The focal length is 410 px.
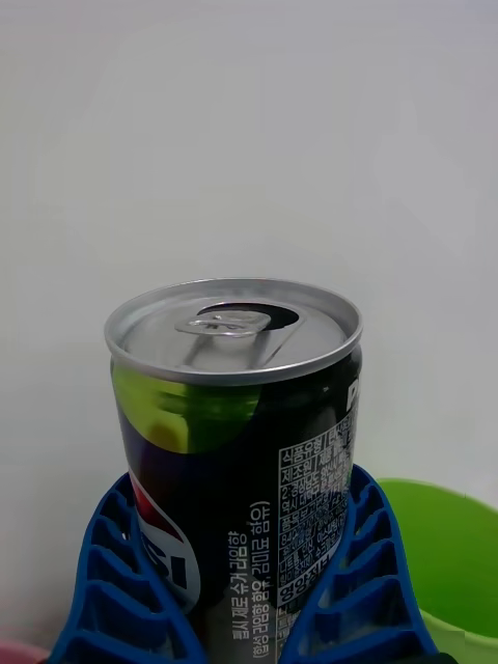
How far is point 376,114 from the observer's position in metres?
0.287

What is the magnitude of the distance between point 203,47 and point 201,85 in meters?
0.022

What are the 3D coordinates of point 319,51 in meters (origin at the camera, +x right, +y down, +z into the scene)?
(0.046, -0.182, 0.260)

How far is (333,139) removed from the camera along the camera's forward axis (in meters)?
0.272

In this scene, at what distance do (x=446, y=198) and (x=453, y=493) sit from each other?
0.878 ft

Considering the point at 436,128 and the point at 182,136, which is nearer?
the point at 182,136

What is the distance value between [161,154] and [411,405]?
0.317m

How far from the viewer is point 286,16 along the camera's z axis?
0.249 m

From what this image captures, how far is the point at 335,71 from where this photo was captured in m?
0.267

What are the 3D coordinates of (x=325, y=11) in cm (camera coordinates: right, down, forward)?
(5.0, -20.7, 25.9)

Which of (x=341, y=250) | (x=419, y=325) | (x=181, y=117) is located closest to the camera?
(x=181, y=117)

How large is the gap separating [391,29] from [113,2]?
18.6 centimetres

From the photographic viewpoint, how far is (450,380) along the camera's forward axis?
423 millimetres

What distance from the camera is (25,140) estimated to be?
205 mm

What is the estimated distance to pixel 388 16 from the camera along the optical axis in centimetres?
27.7

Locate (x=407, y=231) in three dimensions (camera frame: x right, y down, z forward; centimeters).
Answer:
(12.7, -8.1, 32.2)

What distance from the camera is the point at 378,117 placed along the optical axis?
28.8cm

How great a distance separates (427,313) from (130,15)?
312 mm

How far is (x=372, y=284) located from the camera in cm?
31.7

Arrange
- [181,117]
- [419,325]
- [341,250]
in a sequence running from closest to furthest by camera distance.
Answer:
1. [181,117]
2. [341,250]
3. [419,325]

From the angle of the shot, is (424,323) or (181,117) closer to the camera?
(181,117)

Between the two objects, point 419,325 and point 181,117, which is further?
point 419,325

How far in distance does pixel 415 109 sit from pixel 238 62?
145 mm
